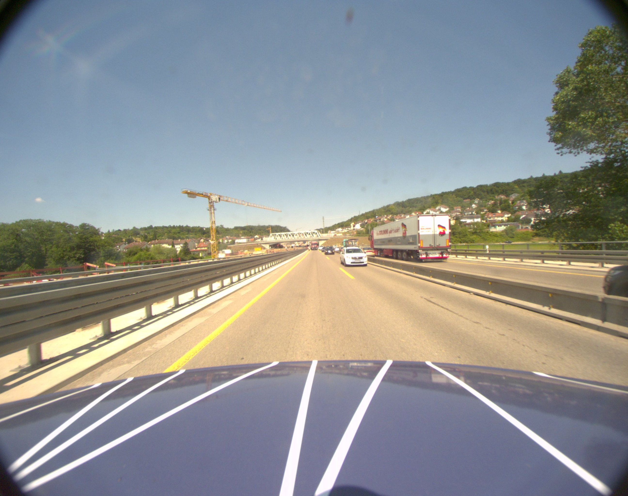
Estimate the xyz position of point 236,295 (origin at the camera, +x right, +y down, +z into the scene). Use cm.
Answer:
(-296, 167, 828)

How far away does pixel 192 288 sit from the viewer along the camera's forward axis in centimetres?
645

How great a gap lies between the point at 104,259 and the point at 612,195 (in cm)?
10504

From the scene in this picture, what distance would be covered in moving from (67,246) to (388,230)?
8961 cm

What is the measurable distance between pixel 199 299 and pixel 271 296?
2380mm

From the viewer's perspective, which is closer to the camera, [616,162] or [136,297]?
[136,297]

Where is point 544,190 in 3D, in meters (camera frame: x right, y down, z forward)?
(21.22, -5.53, 20.45)

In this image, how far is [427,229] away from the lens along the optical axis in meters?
17.3

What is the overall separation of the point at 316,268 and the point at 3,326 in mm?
15280

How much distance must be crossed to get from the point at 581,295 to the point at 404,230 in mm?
14198

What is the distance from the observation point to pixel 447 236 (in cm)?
1719

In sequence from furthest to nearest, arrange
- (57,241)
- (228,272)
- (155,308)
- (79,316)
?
1. (57,241)
2. (228,272)
3. (155,308)
4. (79,316)

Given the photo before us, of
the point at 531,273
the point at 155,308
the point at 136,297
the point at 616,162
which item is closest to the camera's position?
the point at 136,297

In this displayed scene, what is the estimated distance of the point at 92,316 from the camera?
3.50 meters

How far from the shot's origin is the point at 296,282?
35.7 ft

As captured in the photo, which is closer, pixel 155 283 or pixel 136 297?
pixel 136 297

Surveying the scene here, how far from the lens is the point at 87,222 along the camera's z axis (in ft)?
232

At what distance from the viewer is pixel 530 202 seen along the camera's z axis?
21485mm

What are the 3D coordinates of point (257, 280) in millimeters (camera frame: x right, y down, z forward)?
(-3003, 1551, 11510)

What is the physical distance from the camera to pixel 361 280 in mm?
10597

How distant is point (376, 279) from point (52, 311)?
1020cm

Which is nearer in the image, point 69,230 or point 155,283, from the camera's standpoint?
point 155,283

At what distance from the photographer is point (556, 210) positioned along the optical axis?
20143 mm
